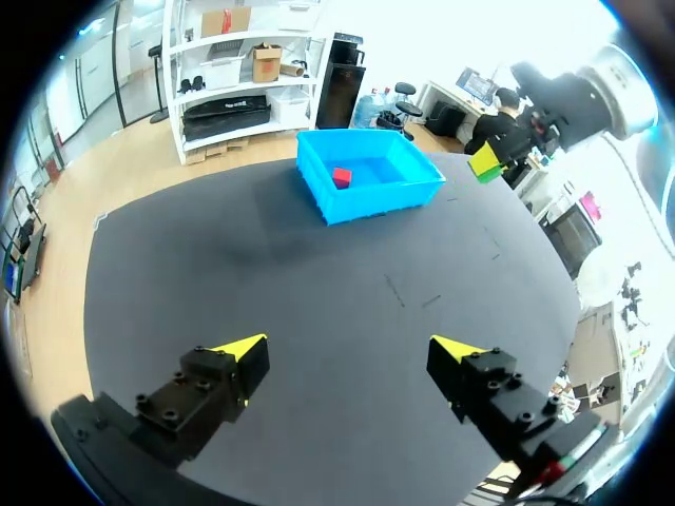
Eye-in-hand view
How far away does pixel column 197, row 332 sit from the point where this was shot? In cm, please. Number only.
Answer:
20.8
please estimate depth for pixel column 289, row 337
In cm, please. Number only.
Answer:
23.6
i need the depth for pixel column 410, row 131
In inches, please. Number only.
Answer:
88.2
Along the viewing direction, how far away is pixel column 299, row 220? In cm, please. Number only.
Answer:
32.3
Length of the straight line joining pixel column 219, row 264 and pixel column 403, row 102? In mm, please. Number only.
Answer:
2393
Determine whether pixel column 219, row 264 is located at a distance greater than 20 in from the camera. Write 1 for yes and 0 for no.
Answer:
0
